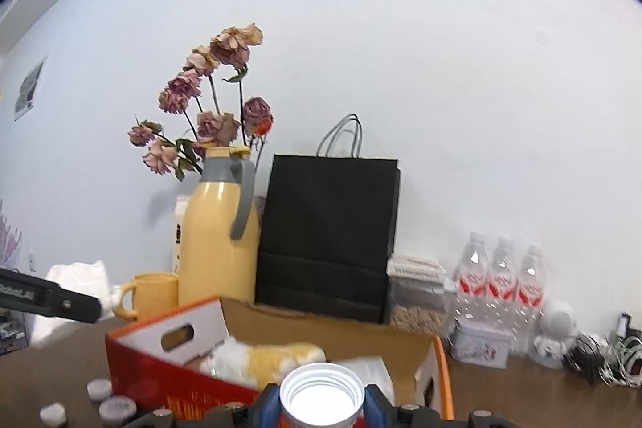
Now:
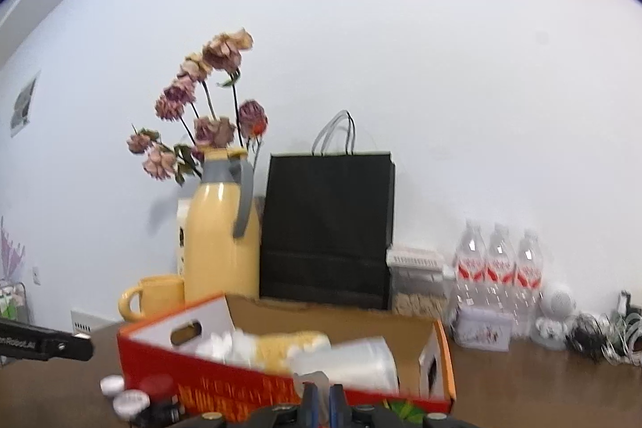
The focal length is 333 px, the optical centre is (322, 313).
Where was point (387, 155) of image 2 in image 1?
[394, 161]
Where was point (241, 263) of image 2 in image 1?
[238, 266]
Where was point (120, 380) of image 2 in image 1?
[107, 384]
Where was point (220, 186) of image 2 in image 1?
[220, 184]
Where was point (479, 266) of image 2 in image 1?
[481, 280]
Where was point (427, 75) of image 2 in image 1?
[438, 82]
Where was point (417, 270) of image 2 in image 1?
[418, 282]
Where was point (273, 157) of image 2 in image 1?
[276, 157]
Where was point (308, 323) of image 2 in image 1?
[304, 333]
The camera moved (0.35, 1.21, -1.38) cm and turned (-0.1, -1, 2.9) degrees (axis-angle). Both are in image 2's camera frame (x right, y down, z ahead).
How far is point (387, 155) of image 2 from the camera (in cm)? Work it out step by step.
In image 1: (394, 161)
Lens distortion: too large to triangulate
Depth by eye ≈ 52.5 cm
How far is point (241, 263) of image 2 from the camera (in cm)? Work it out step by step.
In image 1: (238, 266)
Lens distortion: small
Corrected for the turn = (238, 266) rotated by (0.1, 1, -2.9) degrees = (242, 270)
Parallax in y = 270 − 263 = 7 px, too small to triangulate
Depth by eye ≈ 54.0 cm
